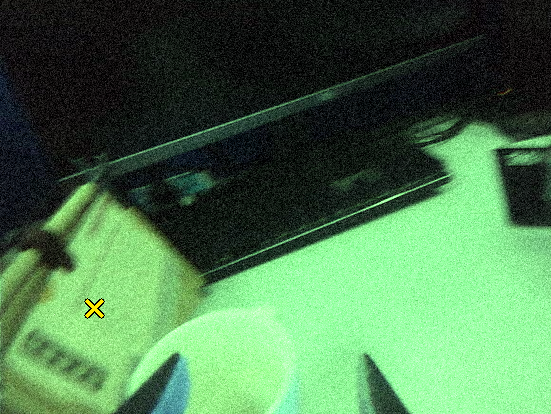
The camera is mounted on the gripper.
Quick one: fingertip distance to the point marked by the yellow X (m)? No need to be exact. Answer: Around 0.26 m
